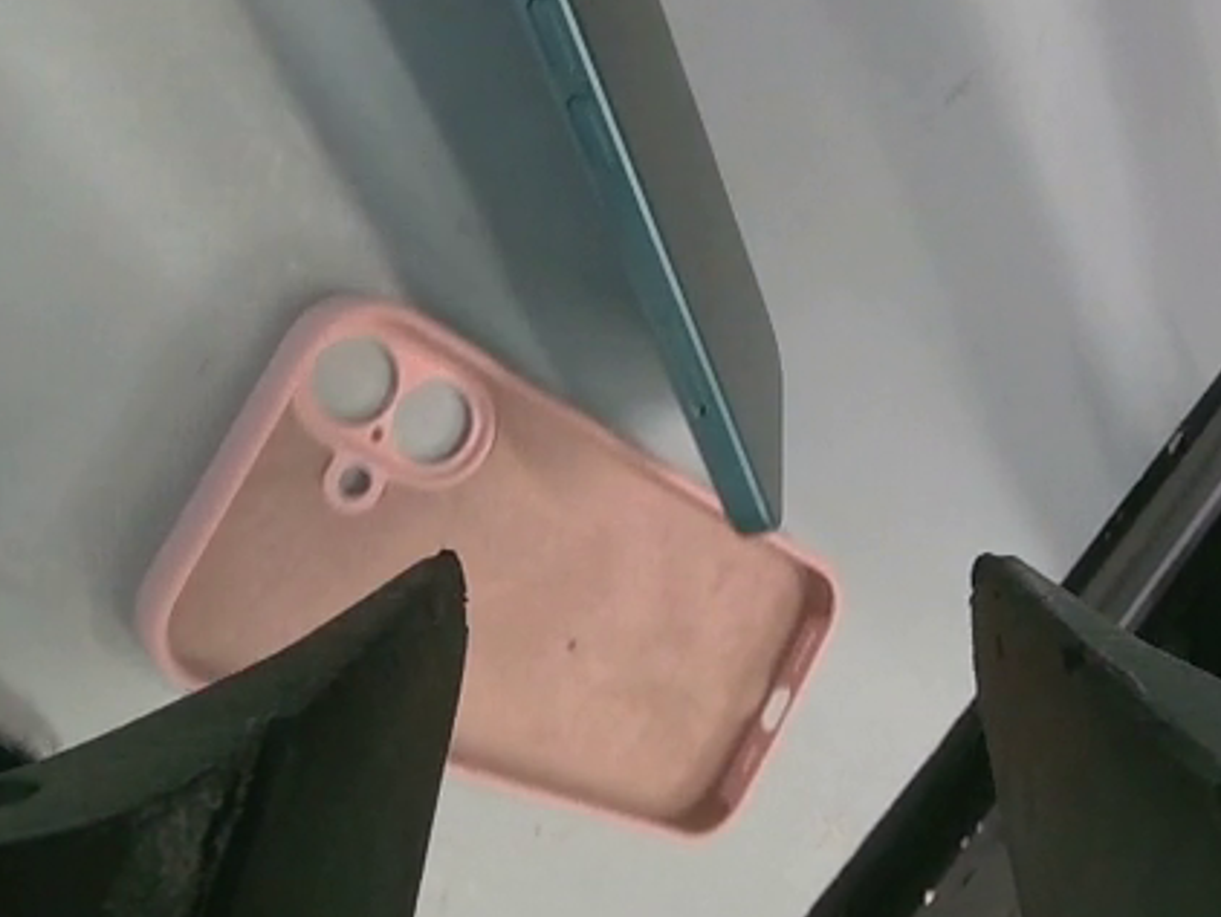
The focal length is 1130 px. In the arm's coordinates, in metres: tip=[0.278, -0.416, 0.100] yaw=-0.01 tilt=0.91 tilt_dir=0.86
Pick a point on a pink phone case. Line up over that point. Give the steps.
Pink phone case: at (643, 640)
Spot straight below the gripper: (425, 460)
Error right in the image ≈ 0.050 m
Error up in the image ≈ -0.052 m
Image right, in the arm's axes = (cos(yaw), sin(yaw)) = (cos(-0.01), sin(-0.01)) = (1.000, -0.010)
Image up, in the arm's axes = (-sin(yaw), cos(yaw)) = (0.010, 1.000)
Move = error right · image right + error up · image up = 0.050 · (1.000, -0.010) + (-0.052) · (0.010, 1.000) = (0.049, -0.052) m
Target = tip + move = (0.278, -0.416) + (0.049, -0.052) = (0.327, -0.468) m
Length of the move = √(0.049² + (-0.052)²) = 0.071 m
Lined up before the move (within 0.02 m)? 0.071 ≥ 0.02, so no
